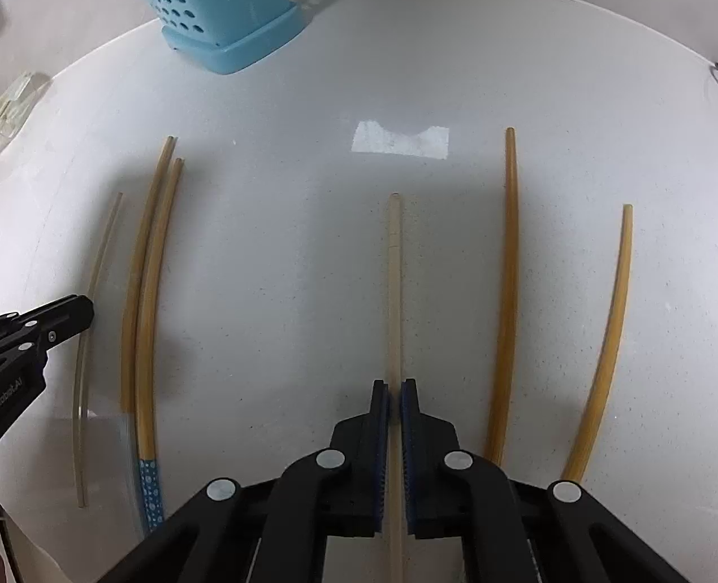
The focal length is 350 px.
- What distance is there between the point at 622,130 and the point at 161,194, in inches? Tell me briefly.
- ~10.8 inches
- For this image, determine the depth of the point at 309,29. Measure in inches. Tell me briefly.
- Estimated at 8.0 inches.
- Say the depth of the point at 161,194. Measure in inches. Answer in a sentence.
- The point at 161,194 sits about 6.8 inches away.
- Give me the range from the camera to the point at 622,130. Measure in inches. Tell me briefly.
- Somewhere near 5.9 inches.
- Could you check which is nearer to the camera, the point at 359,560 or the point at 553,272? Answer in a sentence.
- It's the point at 359,560.
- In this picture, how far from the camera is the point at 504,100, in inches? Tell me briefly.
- 6.4 inches from the camera.
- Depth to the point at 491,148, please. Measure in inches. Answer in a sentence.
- I'd estimate 6.0 inches.
